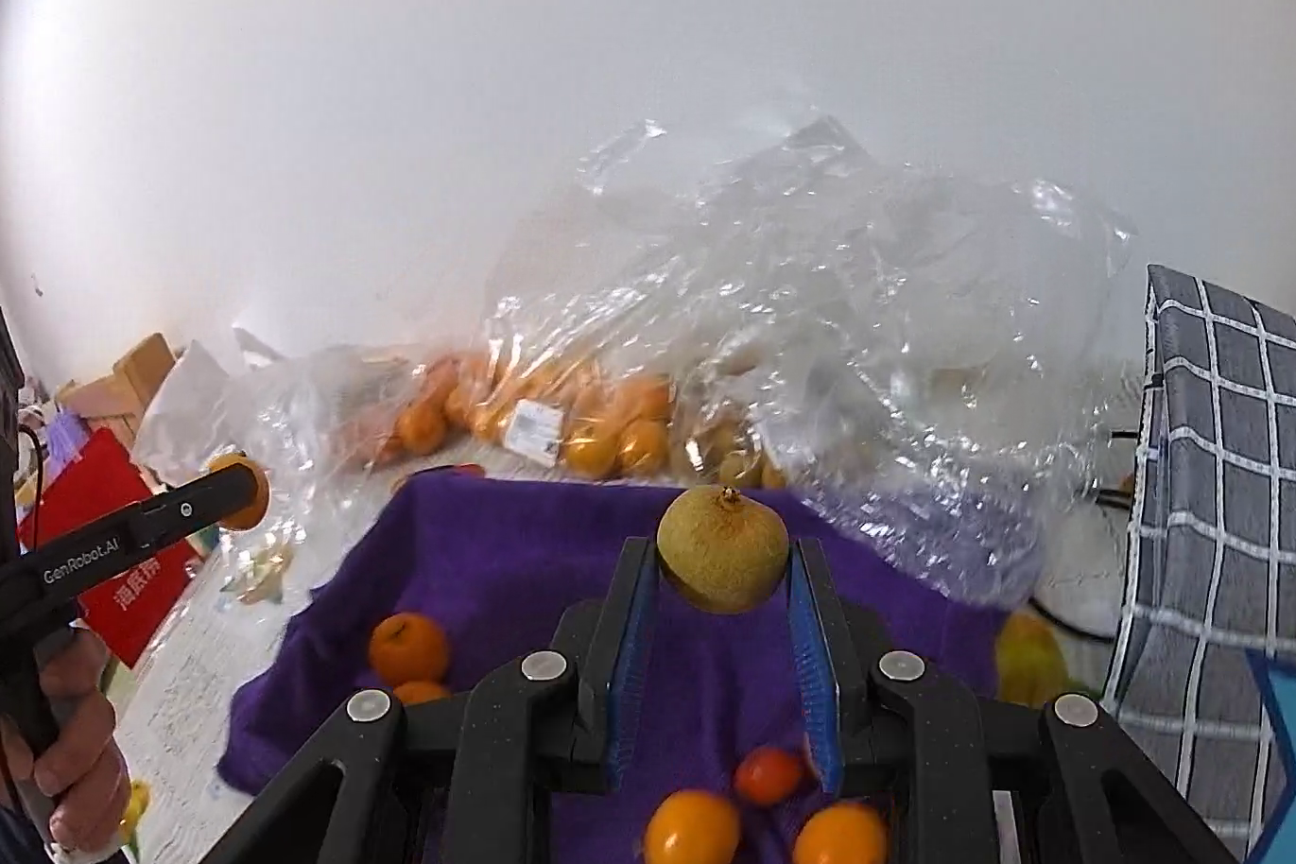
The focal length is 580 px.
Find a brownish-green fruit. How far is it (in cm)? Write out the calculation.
Location: (723, 550)
Edge pixels: (663, 517), (778, 583)
Size in pixels = sqrt((778 - 663)**2 + (583 - 517)**2) = 133 px
Physical size ~ 2.7 cm
Depth = focal length * physical size / size in pixels = 580 * 2.7 / 133 = 11.8 cm
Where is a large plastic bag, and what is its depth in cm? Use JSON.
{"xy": [881, 337], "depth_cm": 27.8}
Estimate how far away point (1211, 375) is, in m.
0.217
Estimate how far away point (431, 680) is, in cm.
23.3
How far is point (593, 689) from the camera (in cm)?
7.3
